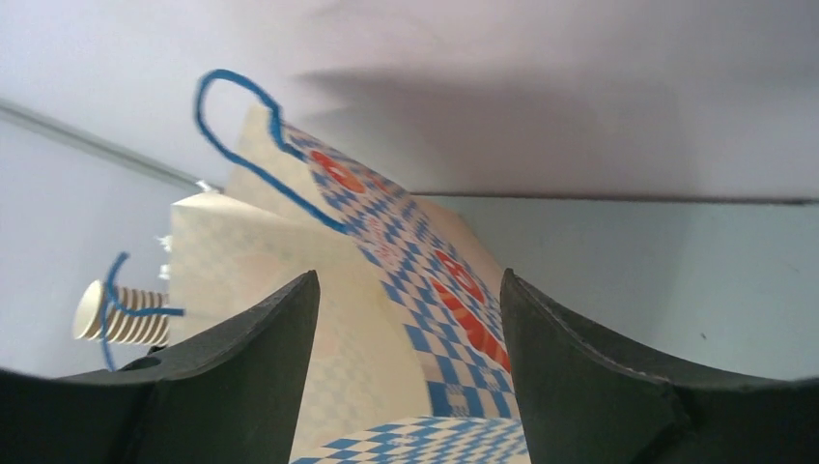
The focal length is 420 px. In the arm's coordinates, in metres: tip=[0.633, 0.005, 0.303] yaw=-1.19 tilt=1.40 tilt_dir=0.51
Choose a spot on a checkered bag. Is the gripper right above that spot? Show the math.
Checkered bag: at (444, 302)
Going straight down, the gripper lands at: (611, 371)
Offset right in the picture ≈ -0.036 m
Offset up in the picture ≈ 0.018 m
Picture right, in the arm's axes = (cos(yaw), sin(yaw)) = (cos(-1.19), sin(-1.19)) = (0.372, -0.928)
Picture up, in the arm's axes = (-sin(yaw), cos(yaw)) = (0.928, 0.372)
Move = offset right × picture right + offset up × picture up = -0.036 × (0.372, -0.928) + 0.018 × (0.928, 0.372) = (0.003, 0.040) m
New position = tip + move = (0.633, 0.005) + (0.003, 0.040) = (0.636, 0.045) m
Length of the move = √(0.003² + 0.040²) = 0.040 m
Lined up (within 0.02 m)? 0.040 ≥ 0.02, so no
